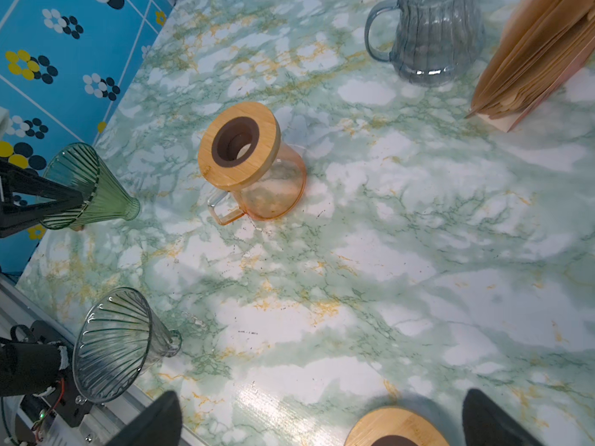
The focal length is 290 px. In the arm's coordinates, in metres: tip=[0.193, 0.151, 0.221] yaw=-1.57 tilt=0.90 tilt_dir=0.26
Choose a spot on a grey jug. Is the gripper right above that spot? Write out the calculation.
Grey jug: pixel (441, 30)
Where the gripper would land: (386, 379)
Offset right in the picture: about 0.096 m
Offset up in the picture: about 0.321 m
Picture right, in the arm's axes = (cos(yaw), sin(yaw)) = (cos(-1.57), sin(-1.57)) = (0.001, -1.000)
Picture up, in the arm's axes = (-sin(yaw), cos(yaw)) = (1.000, 0.001)
Move = offset right * picture right + offset up * picture up = 0.096 * (0.001, -1.000) + 0.321 * (1.000, 0.001) = (0.321, -0.096) m
Target = tip + move = (0.193, 0.151) + (0.321, -0.096) = (0.514, 0.055) m
Length of the move = sqrt(0.321^2 + (-0.096)^2) = 0.335 m
Lined up (within 0.02 m)? 0.335 >= 0.02, so no
